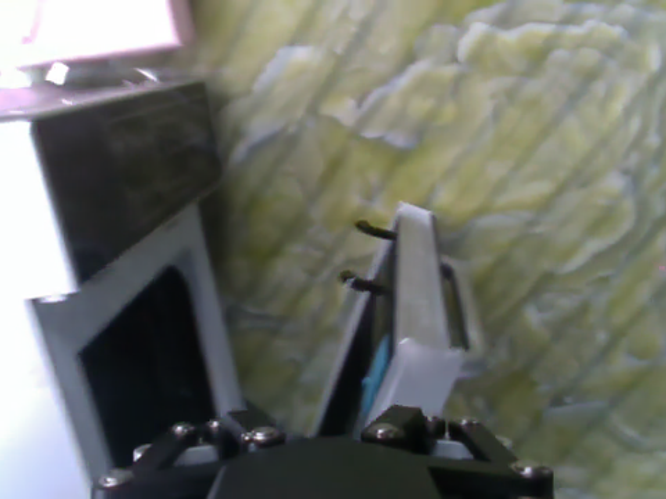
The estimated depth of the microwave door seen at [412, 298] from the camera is 31.3 centimeters.
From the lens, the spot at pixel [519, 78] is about 47.8 centimeters away.
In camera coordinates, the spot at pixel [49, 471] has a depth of 31.0 centimeters.
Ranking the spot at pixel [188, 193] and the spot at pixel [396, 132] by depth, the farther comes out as the spot at pixel [396, 132].
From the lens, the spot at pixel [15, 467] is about 31.0 centimeters away.
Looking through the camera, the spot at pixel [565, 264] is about 52.0 centimeters away.
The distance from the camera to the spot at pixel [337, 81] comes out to 49.3 centimeters.
